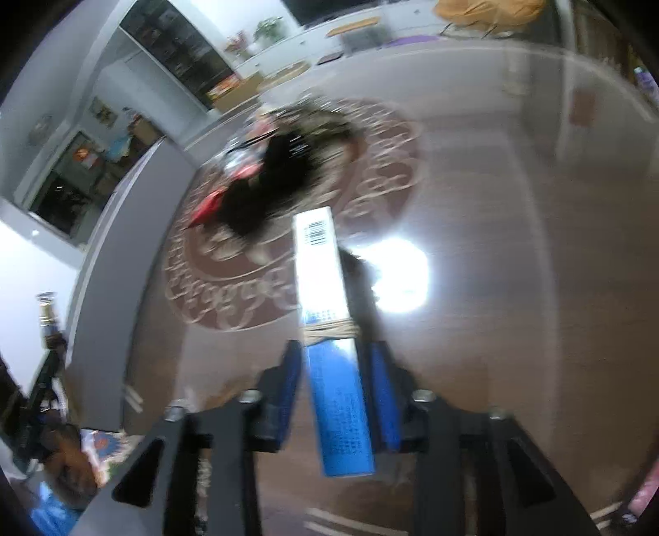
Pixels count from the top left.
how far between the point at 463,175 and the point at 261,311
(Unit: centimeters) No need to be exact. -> 17
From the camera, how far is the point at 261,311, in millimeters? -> 178
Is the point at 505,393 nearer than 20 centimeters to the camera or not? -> yes
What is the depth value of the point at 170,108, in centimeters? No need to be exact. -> 285
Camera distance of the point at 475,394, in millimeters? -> 100
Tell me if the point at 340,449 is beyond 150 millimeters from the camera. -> no
